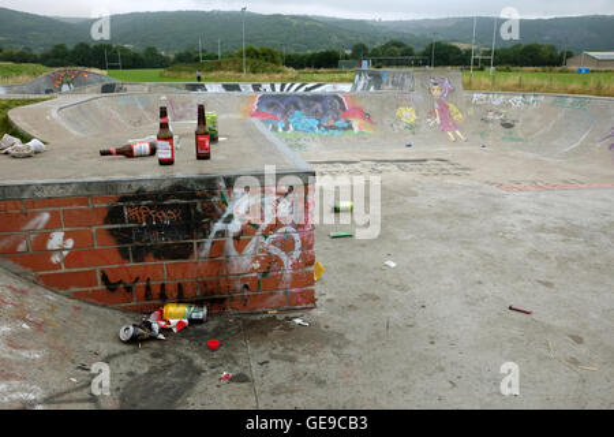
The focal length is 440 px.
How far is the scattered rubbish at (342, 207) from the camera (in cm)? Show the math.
Edge pixels: (333, 207), (353, 206)
Actual size ≈ 37.4 cm
Size in the image = √((353 − 333)² + (207 − 206)²) = 20 px
Depth = focal length × actual size ÷ size in the image = 440 × 37.4 ÷ 20 = 822.8 cm
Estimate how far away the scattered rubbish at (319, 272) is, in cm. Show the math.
Edge pixels: (317, 261), (317, 281)
Actual size ≈ 24.0 cm
Size in the image = 281 − 261 = 20 px
Depth = focal length × actual size ÷ size in the image = 440 × 24.0 ÷ 20 = 528.0 cm
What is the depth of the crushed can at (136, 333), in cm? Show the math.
Edge pixels: (118, 336), (151, 333)
Actual size ≈ 25.3 cm
Size in the image = √((151 − 118)² + (336 − 333)²) = 33 px
Depth = focal length × actual size ÷ size in the image = 440 × 25.3 ÷ 33 = 337.3 cm
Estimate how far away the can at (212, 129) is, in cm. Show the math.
Edge pixels: (211, 111), (212, 142)
Actual size ≈ 38.5 cm
Size in the image = √((212 − 211)² + (142 − 111)²) = 31 px
Depth = focal length × actual size ÷ size in the image = 440 × 38.5 ÷ 31 = 546.5 cm
